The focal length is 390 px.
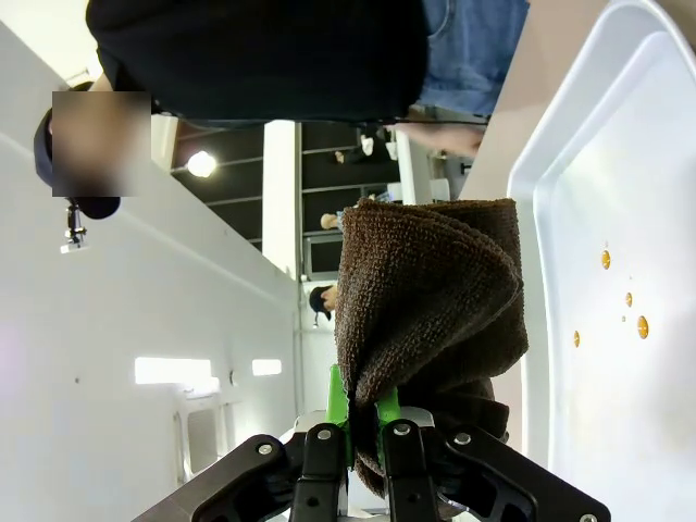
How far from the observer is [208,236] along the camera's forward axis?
3.27 metres

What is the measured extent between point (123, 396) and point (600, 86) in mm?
2463

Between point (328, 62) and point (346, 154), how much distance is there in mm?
4810

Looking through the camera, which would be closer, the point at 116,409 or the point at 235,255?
the point at 116,409

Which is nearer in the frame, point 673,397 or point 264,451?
point 264,451

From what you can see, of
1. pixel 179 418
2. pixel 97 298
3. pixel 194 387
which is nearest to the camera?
pixel 97 298

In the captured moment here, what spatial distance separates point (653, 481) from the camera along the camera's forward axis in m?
0.16

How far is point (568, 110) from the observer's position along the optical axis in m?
0.24

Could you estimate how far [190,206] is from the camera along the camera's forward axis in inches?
118.07

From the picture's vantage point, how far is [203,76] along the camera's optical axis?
52.3cm

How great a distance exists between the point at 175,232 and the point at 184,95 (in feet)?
7.95

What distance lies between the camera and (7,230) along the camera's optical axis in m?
1.29

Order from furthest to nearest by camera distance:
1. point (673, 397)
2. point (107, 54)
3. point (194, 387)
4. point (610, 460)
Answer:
1. point (194, 387)
2. point (107, 54)
3. point (610, 460)
4. point (673, 397)

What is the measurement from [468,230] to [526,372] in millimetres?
301

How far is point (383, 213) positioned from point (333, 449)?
0.218ft

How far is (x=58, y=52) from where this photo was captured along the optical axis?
179.8cm

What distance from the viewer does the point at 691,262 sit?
0.15m

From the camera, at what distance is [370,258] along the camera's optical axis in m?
0.12

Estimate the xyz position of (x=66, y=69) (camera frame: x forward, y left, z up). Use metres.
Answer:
(1.913, 1.863, 1.318)

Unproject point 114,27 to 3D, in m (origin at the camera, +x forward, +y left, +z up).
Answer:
(0.432, 0.341, 0.351)

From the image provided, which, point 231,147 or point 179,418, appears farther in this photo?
point 231,147

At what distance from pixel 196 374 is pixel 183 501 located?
3.05 metres

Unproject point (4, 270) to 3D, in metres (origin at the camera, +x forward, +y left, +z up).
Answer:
(1.271, 1.505, -0.009)
